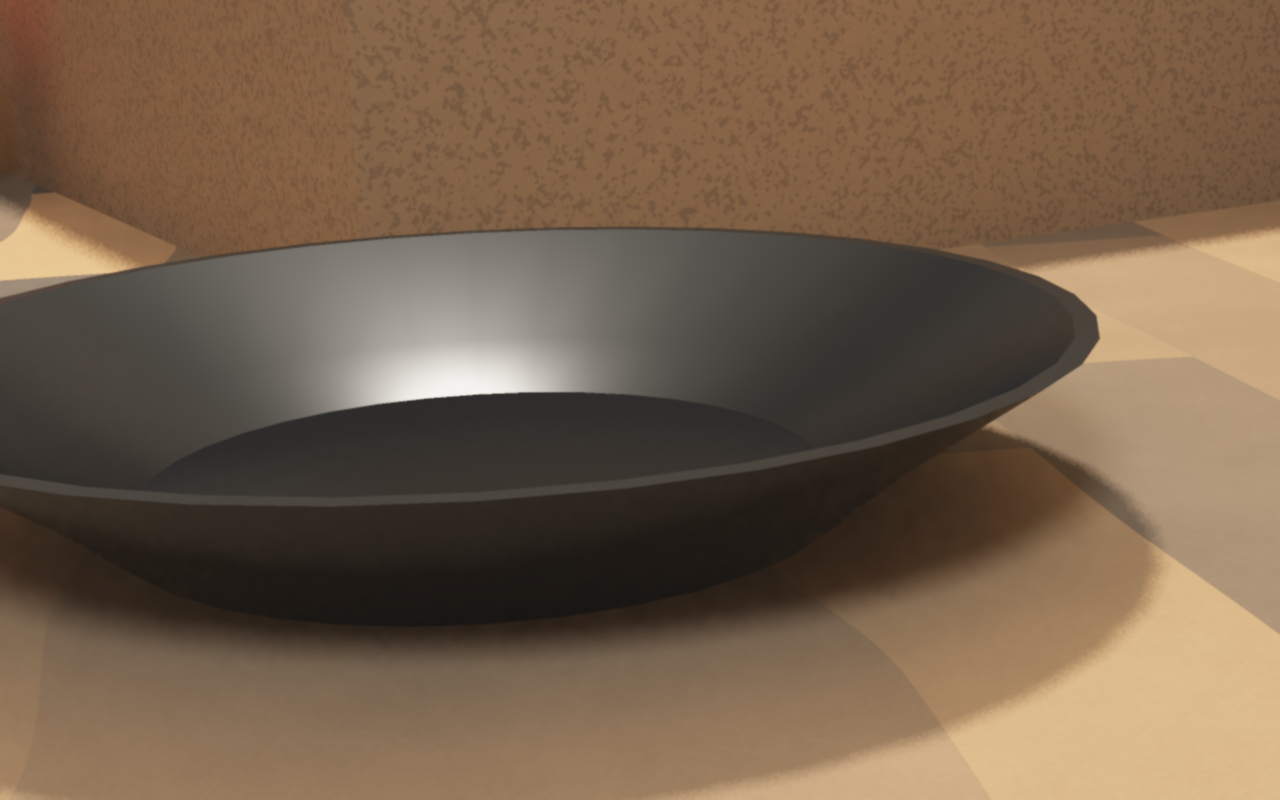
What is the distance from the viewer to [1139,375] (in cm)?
33.6

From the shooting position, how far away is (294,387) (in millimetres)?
320

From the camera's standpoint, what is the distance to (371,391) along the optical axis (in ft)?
1.060

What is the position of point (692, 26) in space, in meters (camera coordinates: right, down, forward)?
(0.010, -0.074, 0.415)

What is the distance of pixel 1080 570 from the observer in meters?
0.244

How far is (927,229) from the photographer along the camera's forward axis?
0.453 meters

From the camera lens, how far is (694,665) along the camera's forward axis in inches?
8.65

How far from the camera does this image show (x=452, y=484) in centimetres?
27.6

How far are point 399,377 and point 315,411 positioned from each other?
16 millimetres

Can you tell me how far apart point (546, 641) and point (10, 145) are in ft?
1.540

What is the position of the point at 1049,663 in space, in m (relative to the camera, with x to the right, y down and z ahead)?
(0.042, 0.027, 0.216)

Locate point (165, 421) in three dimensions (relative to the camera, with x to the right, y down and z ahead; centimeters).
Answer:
(-6.9, 0.3, 30.2)

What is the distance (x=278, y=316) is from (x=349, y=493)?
6.6 cm

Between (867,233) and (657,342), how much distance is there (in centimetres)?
12.8

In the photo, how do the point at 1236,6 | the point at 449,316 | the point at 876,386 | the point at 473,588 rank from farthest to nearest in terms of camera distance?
the point at 1236,6 → the point at 449,316 → the point at 876,386 → the point at 473,588

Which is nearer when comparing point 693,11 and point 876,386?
point 876,386

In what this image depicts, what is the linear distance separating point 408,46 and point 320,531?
0.649ft

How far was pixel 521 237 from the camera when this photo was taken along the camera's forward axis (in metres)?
0.350

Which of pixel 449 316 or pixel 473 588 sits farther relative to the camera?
pixel 449 316

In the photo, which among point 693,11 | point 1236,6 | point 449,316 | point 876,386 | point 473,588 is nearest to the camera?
point 473,588

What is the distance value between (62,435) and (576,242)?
0.098 m

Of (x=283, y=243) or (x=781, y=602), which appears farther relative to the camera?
(x=283, y=243)

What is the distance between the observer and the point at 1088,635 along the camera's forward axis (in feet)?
0.734
